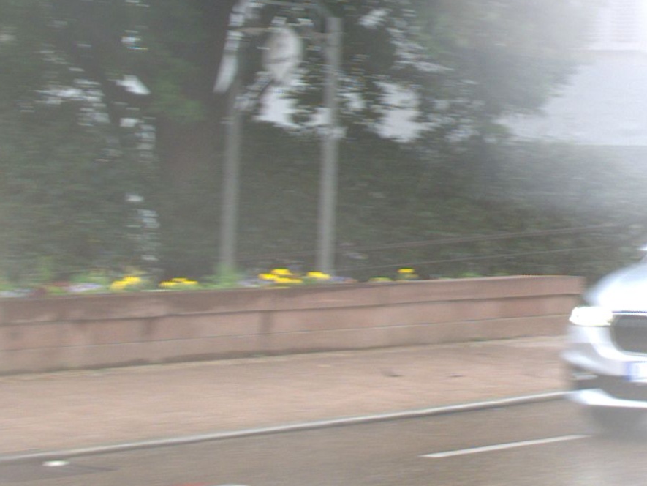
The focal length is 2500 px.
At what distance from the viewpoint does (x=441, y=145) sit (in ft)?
80.2

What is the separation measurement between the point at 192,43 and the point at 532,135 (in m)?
7.44

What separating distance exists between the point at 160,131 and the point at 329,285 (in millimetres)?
4093

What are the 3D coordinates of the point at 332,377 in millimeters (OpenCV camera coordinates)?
(59, 885, 16681)

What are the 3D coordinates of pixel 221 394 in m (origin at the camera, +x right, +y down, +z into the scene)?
(-0.63, 0.92, 15.57)

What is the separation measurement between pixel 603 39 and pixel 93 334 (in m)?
8.85

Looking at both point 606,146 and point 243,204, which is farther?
point 606,146

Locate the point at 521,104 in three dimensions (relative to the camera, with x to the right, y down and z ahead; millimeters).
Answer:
(1902, -1320, 23981)

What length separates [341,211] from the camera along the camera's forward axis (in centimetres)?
2361

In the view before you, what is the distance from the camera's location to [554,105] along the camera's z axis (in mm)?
24132

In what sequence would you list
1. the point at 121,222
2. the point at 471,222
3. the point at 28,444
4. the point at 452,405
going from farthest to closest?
the point at 471,222, the point at 121,222, the point at 452,405, the point at 28,444

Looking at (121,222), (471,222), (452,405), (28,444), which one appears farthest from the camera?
(471,222)

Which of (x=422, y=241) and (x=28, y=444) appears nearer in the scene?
(x=28, y=444)

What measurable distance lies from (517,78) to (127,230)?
3799 mm

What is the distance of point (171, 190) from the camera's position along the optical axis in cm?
2298

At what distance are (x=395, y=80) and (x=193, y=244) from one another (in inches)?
135

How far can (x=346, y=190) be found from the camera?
2082 cm

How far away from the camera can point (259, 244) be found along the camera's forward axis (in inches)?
913

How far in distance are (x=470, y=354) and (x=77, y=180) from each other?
17.5 feet

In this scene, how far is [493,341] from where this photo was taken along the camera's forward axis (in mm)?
19451

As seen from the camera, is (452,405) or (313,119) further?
(313,119)

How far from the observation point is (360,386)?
16.3 metres

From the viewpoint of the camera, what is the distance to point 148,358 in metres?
16.8
